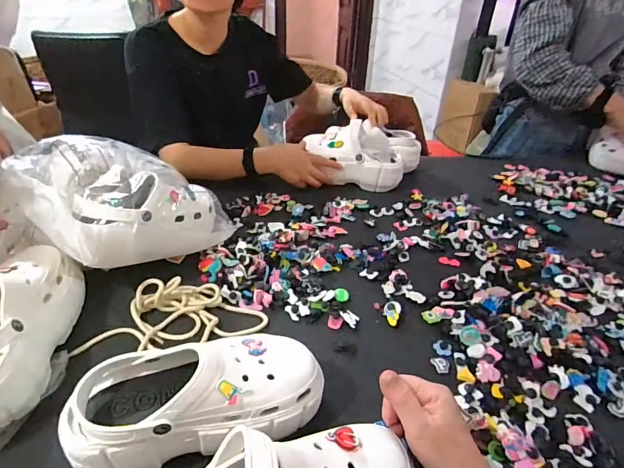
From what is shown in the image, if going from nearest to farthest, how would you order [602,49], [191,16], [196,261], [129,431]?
[129,431] → [196,261] → [191,16] → [602,49]

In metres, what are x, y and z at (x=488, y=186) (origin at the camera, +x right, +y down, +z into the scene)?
(0.438, -0.118, 0.995)

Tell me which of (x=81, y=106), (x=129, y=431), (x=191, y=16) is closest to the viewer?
(x=129, y=431)

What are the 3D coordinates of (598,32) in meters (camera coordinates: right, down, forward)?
(0.774, -0.546, 1.096)

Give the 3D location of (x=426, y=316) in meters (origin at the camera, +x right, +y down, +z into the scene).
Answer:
(0.168, 0.122, 0.590)

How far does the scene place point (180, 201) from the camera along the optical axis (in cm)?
63.0

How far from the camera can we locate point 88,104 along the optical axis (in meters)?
2.06

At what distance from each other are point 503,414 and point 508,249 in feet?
1.20

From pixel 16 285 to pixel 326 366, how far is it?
0.39m

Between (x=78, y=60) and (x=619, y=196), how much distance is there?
2252mm

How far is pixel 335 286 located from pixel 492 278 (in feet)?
0.86

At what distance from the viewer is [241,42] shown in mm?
1084

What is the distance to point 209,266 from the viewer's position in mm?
649

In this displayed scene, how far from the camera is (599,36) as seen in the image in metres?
1.10

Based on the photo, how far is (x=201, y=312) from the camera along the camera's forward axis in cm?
56.7

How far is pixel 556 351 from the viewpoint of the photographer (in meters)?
0.53

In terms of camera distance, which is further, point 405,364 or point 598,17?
point 598,17

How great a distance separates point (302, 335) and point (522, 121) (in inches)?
40.15

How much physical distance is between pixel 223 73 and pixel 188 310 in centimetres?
78.1

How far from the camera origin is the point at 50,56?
1.92 metres

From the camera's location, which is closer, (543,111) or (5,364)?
(5,364)

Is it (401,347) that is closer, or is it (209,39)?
(401,347)

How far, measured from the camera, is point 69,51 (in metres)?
1.90
